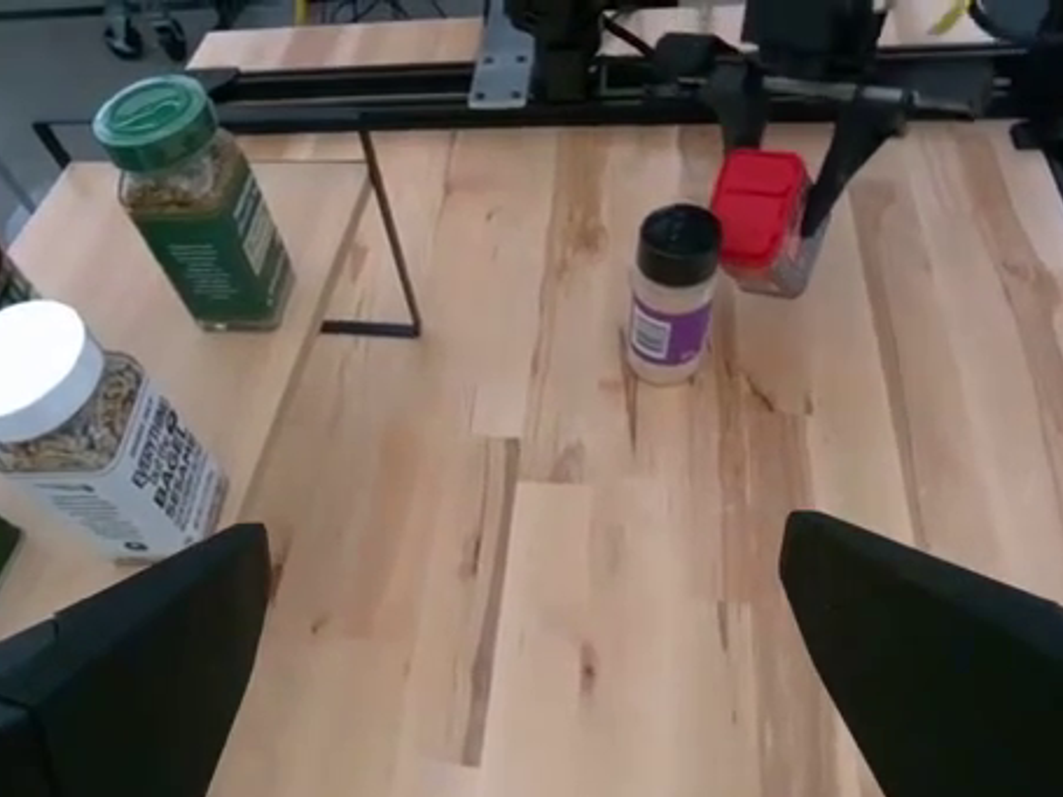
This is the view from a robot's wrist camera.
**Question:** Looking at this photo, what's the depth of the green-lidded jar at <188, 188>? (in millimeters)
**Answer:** About 294 millimeters.

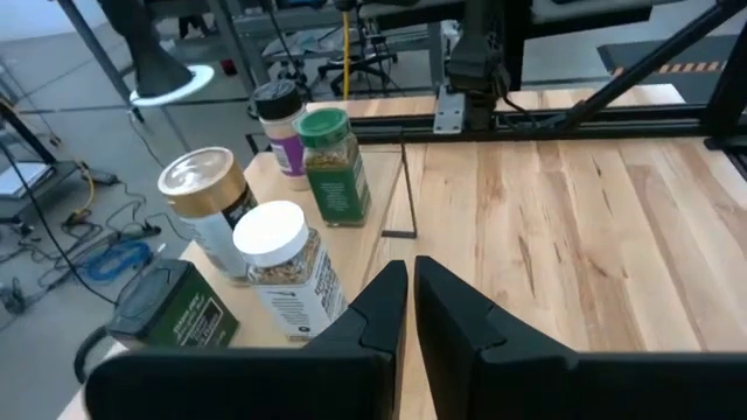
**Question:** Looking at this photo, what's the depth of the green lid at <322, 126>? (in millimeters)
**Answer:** About 307 millimeters.

